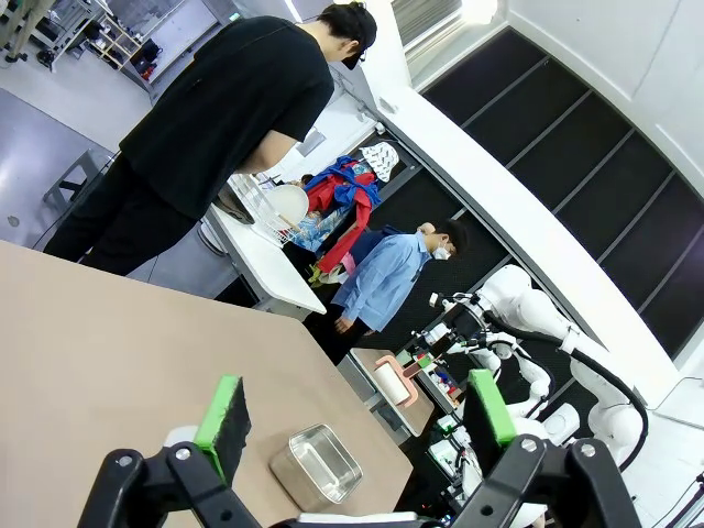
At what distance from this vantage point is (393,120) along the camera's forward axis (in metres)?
4.54

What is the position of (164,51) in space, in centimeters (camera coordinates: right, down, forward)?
(-257.1, -303.3, 454.2)

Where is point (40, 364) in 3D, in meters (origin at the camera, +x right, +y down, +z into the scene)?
(-0.325, 0.099, 0.321)

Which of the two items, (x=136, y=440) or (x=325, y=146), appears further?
(x=325, y=146)

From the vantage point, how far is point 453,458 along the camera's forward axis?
192.2cm

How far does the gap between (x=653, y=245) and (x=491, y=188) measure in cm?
197.5

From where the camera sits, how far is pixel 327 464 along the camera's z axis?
2.221 feet

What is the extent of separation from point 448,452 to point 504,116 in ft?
12.37

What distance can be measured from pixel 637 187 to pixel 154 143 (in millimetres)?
4603

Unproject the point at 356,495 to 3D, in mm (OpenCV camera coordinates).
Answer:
(13, 435, 690)

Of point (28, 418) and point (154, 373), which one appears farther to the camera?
point (154, 373)

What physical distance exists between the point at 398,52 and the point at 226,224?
3.47 metres

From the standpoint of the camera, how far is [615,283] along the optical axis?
353.5 centimetres

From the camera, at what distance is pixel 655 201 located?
11.527ft

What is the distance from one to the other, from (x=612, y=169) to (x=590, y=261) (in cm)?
112.7

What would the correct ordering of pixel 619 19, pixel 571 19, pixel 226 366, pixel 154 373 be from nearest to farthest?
pixel 154 373 → pixel 226 366 → pixel 619 19 → pixel 571 19

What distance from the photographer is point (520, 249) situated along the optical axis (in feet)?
12.79

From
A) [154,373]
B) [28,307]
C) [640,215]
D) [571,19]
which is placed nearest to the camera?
[28,307]

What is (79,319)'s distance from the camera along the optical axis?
16.88 inches

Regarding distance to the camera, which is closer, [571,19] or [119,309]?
[119,309]

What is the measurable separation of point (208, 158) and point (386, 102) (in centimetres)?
406.6

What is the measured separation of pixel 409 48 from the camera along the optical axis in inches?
162.82

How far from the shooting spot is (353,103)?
15.593 feet
